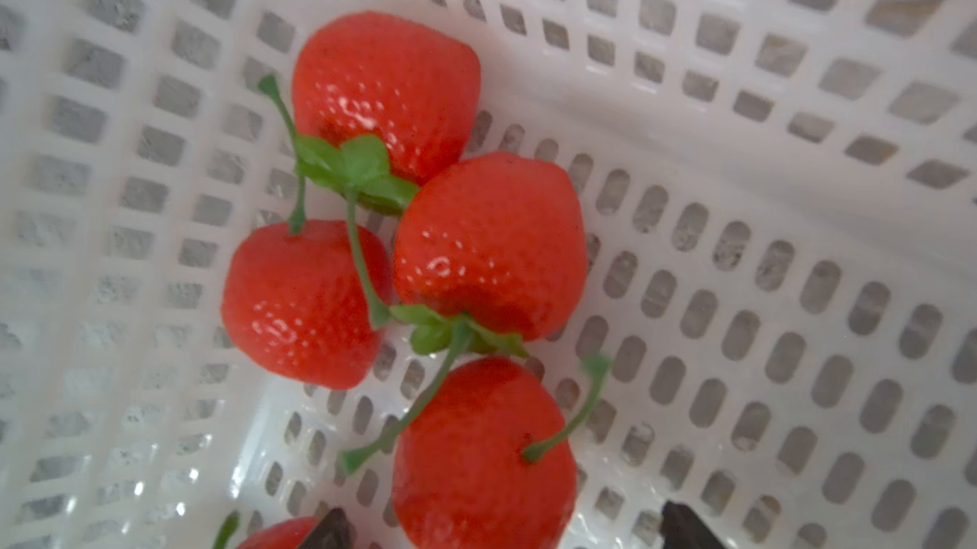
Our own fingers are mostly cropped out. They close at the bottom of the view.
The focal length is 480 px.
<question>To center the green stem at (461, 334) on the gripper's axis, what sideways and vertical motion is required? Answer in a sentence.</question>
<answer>Aligning the claw with the green stem at (461, 334) in the gripper's frame takes 1.1 centimetres left and 3.5 centimetres up.</answer>
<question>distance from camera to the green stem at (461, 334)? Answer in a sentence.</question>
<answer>The depth of the green stem at (461, 334) is 9.3 centimetres.</answer>
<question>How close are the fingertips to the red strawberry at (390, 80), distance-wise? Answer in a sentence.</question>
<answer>Distance from the claw tips to the red strawberry at (390, 80) is estimated at 8.9 centimetres.</answer>
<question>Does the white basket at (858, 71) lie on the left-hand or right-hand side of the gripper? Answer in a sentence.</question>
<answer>Compared with the jaws, the white basket at (858, 71) is off to the right.</answer>
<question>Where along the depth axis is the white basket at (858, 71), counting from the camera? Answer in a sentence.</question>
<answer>From the lens, the white basket at (858, 71) is about 7.8 centimetres away.</answer>
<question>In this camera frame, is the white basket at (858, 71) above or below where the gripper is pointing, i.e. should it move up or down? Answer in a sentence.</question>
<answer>To face the white basket at (858, 71) head-on, the arm should shift in its camera frame up.</answer>
